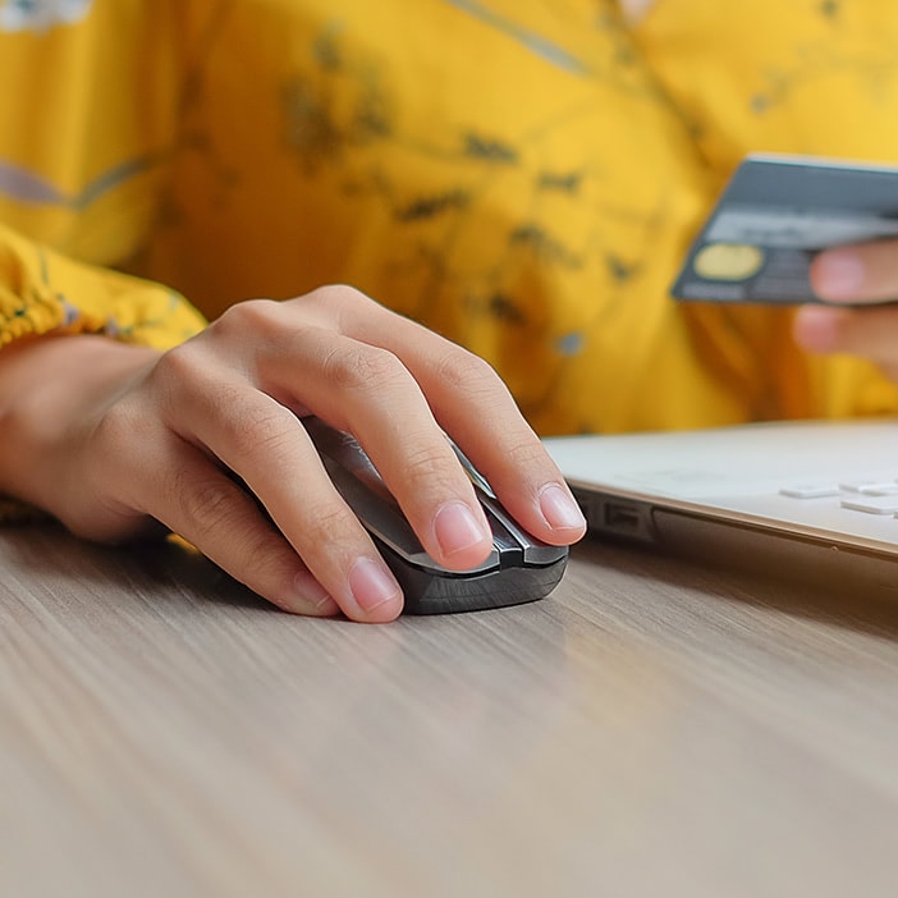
Along the viewing direction, how far away is the computer mouse seen at (411, 560)?
[A] 8 inches
[B] 14 inches
B
